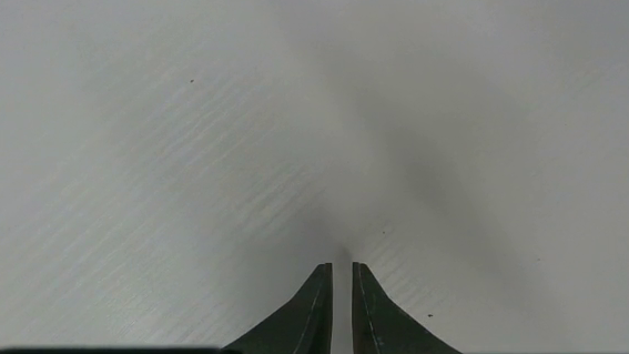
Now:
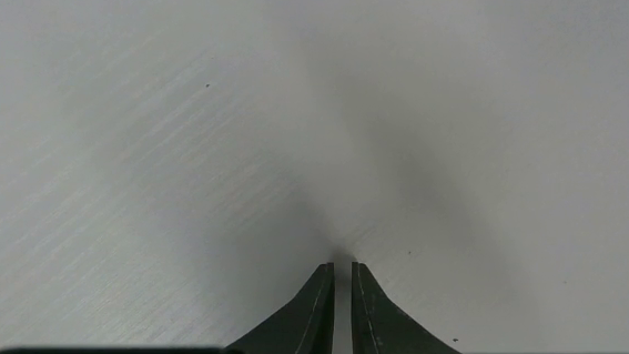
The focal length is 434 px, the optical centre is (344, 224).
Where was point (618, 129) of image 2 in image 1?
[590, 110]
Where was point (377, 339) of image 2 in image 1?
on the gripper
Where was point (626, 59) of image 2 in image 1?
[597, 43]
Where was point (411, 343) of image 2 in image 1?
on the gripper
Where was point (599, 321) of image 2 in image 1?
[575, 297]
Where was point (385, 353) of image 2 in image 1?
on the gripper
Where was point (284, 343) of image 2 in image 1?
on the gripper
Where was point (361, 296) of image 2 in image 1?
on the gripper
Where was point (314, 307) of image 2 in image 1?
on the gripper
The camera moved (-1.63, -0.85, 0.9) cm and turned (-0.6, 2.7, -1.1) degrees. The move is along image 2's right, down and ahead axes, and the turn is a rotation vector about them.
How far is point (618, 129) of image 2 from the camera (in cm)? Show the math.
In image 1: (590, 110)
Lens distortion: small
With the camera's turn undone = (590, 110) rotated by (0.6, -2.7, 1.1) degrees = (566, 113)
Shift in x = 566 - 618 = -52 px
Pixels from centre = 566 - 344 = 222 px
Depth = (focal length * move right - pixels from centre * move ahead) / shift = (434 * (-1.63) - 222 * 0.9) / (-52) = (-707.42 - 199.8) / (-52) = -907.22 / (-52) = 17.4 cm
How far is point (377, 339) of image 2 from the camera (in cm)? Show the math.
In image 1: it moves with the camera, so can't triangulate
Depth ≈ 8.4 cm
